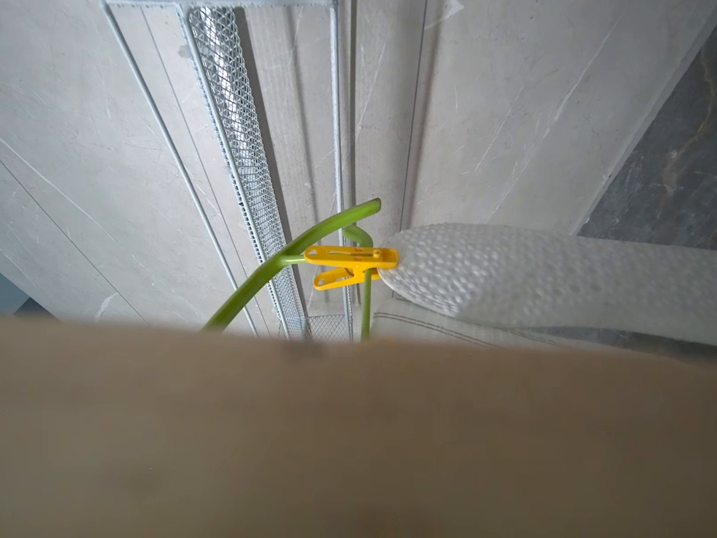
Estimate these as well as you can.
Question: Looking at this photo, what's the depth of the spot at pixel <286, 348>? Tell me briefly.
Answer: The spot at pixel <286, 348> sits 6.4 centimetres from the camera.

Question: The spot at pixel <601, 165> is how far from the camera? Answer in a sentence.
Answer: The spot at pixel <601, 165> is at a depth of 32.6 centimetres.

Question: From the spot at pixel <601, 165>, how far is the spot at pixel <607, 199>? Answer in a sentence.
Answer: The Euclidean distance from the spot at pixel <601, 165> to the spot at pixel <607, 199> measures 3.7 centimetres.

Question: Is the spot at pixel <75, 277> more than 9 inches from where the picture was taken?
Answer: yes

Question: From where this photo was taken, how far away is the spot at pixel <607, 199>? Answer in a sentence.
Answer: The camera sees the spot at pixel <607, 199> at a depth of 32.1 centimetres.

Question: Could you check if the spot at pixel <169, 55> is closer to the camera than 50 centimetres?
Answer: yes

